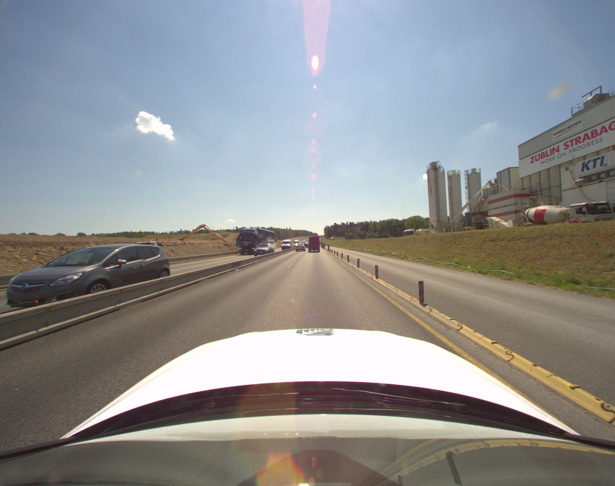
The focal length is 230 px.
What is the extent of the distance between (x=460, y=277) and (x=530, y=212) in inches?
1199

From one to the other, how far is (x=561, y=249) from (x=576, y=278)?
3775 millimetres

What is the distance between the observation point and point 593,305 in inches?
214

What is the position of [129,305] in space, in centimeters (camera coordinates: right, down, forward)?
(-458, 158, 578)

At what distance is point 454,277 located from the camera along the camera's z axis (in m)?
9.76

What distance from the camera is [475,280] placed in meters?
9.00

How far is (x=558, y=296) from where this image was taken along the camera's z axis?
20.8ft

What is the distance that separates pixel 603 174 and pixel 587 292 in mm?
30525

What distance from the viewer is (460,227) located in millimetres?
58439

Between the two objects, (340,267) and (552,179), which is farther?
(552,179)

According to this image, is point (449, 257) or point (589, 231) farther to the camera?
point (449, 257)

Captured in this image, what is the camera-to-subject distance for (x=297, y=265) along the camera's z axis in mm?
15672

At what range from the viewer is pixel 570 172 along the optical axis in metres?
28.4

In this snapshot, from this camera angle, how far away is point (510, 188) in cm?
4257

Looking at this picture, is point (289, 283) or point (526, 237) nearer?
point (289, 283)

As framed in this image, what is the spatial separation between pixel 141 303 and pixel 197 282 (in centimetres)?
320

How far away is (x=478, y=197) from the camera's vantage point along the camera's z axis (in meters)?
57.2

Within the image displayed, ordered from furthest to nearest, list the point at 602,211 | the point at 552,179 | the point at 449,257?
the point at 552,179
the point at 602,211
the point at 449,257

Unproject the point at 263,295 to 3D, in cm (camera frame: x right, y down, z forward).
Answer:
(-142, 155, 670)

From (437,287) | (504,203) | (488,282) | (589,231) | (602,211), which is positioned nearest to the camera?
(437,287)

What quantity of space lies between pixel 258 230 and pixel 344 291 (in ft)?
99.3

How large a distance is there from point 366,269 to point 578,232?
425 inches

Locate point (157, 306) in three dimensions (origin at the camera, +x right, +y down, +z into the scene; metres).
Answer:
(-3.83, 1.59, 5.71)
